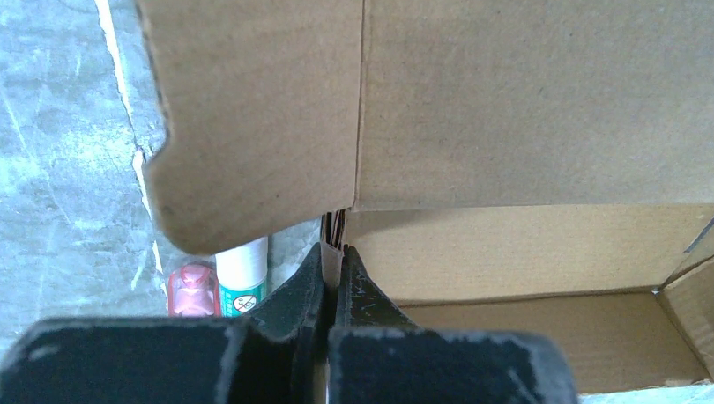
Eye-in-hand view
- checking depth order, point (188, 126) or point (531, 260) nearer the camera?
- Point (188, 126).
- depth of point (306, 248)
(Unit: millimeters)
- Approximately 166 mm.
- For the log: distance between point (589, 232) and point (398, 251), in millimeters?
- Approximately 88 mm.
